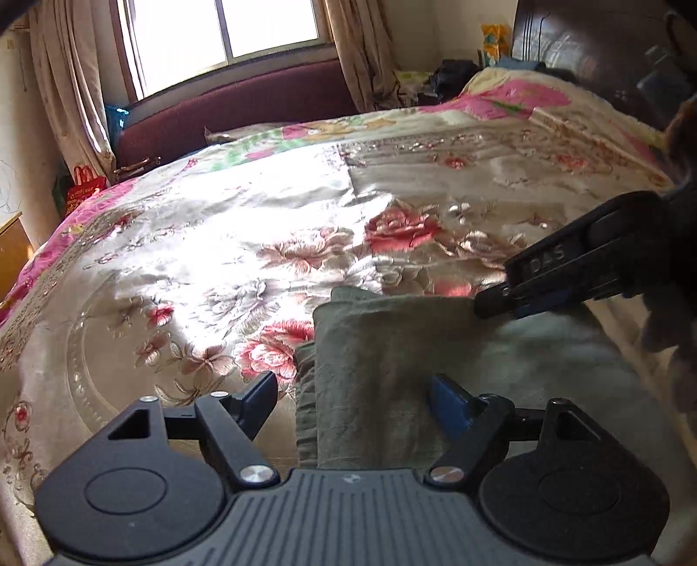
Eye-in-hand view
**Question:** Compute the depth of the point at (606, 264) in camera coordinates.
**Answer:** 9.2 centimeters

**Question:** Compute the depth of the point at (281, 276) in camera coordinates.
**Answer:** 31.7 centimeters

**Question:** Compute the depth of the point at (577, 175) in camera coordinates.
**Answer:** 45.9 centimeters

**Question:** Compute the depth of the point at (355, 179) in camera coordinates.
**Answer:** 48.8 centimeters

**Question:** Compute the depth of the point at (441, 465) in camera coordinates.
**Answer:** 6.3 centimeters

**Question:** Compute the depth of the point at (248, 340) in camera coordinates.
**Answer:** 23.9 centimeters

